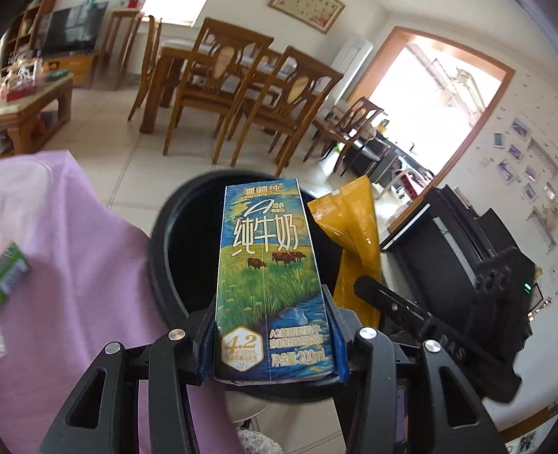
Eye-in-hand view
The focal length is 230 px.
The camera's distance to the surface at x=282, y=122 comes out to 1.58 m.
The 3D distance between the surface at x=334, y=56 and the surface at x=163, y=279 comes to 3.85 m.
The surface at x=317, y=333 is at a depth of 0.08 m.
The depth at the surface at x=406, y=275 is 1.79 m.
Between the surface at x=334, y=56 and the surface at x=163, y=279, the lens is nearest to the surface at x=163, y=279.
